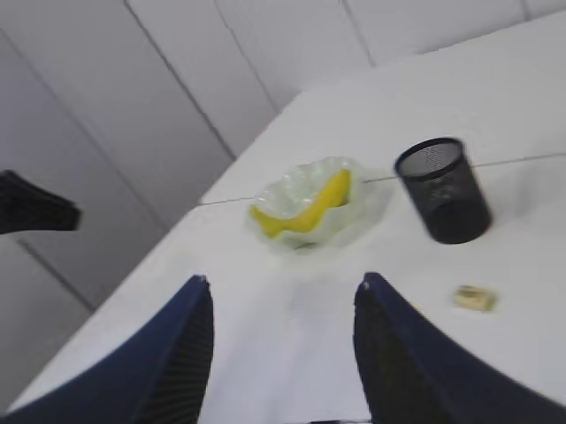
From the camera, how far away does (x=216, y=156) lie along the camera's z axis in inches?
72.15

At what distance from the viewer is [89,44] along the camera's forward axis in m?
1.42

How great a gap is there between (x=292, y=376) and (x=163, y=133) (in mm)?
1323

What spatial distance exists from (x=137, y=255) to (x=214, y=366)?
1.07 meters

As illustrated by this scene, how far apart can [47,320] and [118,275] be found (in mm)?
261

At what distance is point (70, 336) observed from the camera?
1300mm

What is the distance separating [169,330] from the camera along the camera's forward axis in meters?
0.09

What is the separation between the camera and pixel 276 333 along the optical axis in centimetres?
54.7

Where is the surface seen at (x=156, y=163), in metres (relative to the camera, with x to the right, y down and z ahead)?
(-0.476, -0.117, 1.627)

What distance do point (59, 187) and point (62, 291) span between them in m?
0.32

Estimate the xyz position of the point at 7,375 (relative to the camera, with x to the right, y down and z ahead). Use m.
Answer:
(-0.738, 0.483, 1.164)

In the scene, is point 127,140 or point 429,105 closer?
point 429,105

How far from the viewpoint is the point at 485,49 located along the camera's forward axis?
3.151ft

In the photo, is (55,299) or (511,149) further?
(55,299)

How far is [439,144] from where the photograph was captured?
0.53 meters

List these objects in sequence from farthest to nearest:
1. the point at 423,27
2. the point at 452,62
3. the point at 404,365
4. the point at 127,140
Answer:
the point at 127,140 > the point at 423,27 > the point at 452,62 > the point at 404,365

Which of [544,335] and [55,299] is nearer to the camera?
[544,335]

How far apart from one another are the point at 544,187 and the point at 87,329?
78.9 cm

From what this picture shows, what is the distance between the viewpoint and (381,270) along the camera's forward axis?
0.54 meters

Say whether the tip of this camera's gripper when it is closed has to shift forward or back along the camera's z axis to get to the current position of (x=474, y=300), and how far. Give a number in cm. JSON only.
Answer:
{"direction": "forward", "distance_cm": 30.4}

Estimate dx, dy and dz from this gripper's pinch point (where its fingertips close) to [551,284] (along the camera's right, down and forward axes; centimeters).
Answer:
(25.2, 5.9, 29.1)

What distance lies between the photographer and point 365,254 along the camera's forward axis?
586 mm

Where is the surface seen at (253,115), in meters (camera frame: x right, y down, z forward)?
(-0.119, -0.306, 1.661)

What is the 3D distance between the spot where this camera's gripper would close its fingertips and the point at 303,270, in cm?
51.3

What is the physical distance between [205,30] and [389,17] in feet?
2.08

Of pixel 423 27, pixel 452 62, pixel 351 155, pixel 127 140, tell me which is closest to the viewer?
pixel 351 155

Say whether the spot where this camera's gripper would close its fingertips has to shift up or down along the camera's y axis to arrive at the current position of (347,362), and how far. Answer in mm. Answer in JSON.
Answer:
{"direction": "down", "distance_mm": 150}
